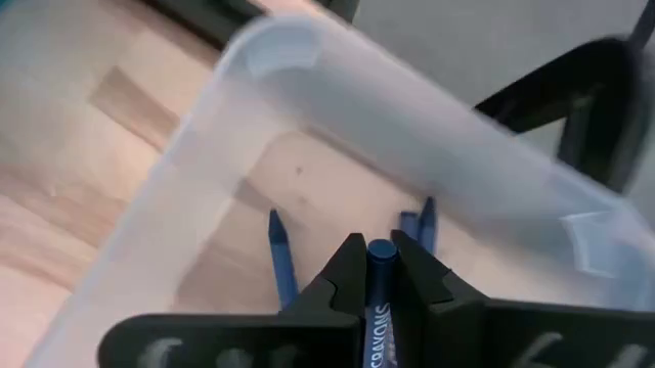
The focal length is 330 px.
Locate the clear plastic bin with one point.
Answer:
(194, 209)

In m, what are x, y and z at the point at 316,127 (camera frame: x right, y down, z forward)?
(-0.007, -0.027, 0.149)

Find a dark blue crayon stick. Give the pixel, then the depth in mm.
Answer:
[379,281], 91 mm

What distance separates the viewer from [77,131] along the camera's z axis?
137 millimetres

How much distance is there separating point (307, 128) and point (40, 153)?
0.111 m

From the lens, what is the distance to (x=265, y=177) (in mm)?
145

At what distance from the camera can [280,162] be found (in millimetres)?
147

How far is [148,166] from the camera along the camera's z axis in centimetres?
14.0

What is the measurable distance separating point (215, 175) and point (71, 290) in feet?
0.236

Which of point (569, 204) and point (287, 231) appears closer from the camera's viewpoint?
point (569, 204)

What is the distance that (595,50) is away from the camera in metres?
0.135

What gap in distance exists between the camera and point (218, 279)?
0.138 metres

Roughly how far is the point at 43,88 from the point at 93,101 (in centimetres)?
2.0

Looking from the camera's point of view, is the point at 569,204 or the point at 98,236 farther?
the point at 98,236

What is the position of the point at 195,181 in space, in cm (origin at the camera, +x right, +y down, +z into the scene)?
(-5.8, -0.2, 14.1)

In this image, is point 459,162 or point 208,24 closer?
point 459,162

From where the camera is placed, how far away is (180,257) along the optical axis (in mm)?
137

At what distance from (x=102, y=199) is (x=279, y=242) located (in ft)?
0.247

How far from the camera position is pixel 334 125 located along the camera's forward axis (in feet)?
0.469
